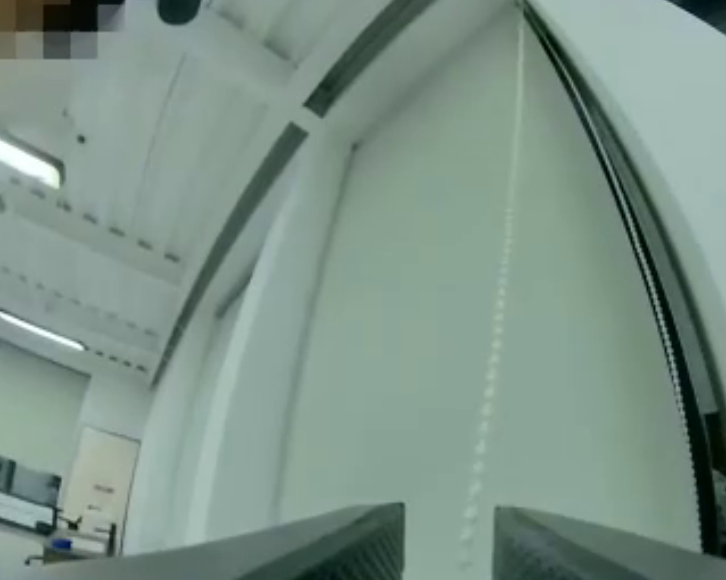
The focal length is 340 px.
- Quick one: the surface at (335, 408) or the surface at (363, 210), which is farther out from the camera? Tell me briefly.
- the surface at (363, 210)
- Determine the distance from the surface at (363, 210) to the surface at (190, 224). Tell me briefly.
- Close to 165.4 cm.
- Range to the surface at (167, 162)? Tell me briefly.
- Depth: 173.7 cm.
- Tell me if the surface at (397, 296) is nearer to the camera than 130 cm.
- Yes
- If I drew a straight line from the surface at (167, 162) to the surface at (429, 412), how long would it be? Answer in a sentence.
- My estimate is 192.9 cm.
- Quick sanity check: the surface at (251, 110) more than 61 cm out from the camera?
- Yes
